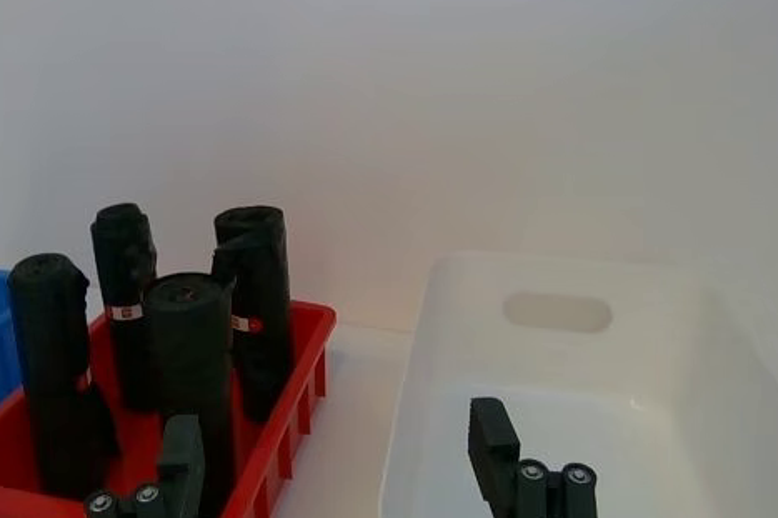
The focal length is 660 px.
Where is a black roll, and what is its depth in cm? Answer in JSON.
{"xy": [250, 234], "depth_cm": 43.1}
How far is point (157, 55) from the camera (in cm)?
58.3
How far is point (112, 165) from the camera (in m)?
0.638
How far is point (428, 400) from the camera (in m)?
0.497
